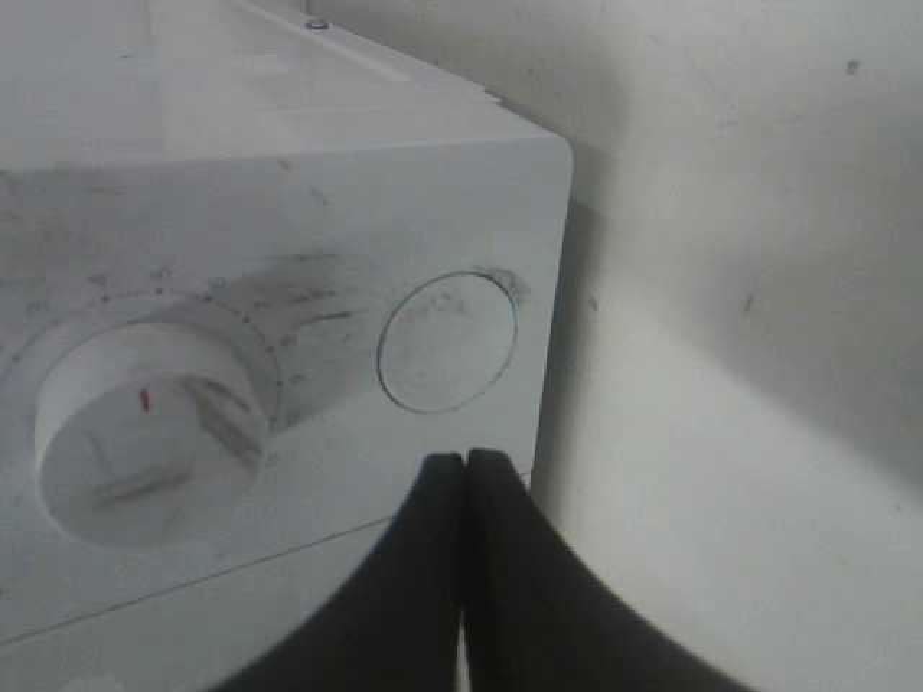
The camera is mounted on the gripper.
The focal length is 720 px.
- object width the round button: 0.035 m
- camera depth of the round button: 0.163 m
